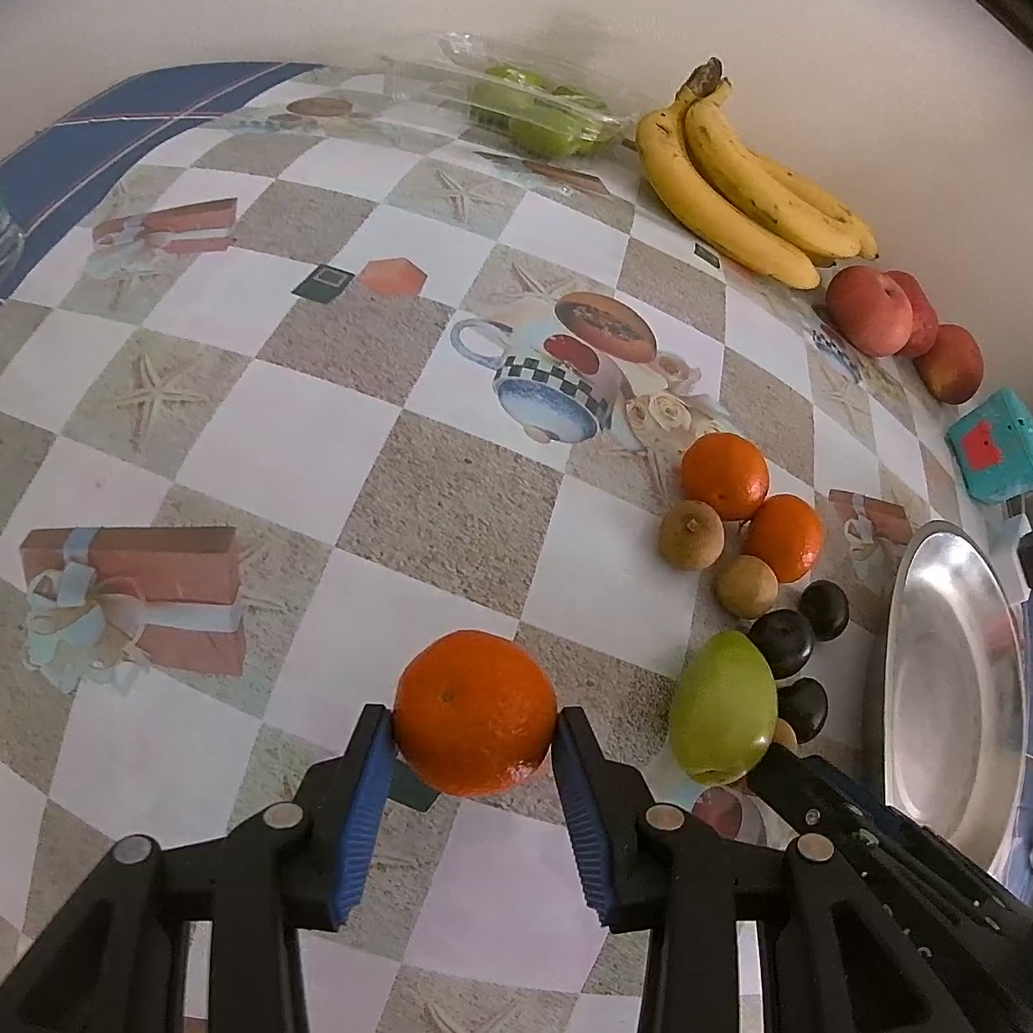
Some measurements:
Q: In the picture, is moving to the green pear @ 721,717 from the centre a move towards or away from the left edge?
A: away from
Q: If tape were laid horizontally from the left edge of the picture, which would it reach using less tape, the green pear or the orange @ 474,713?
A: the orange
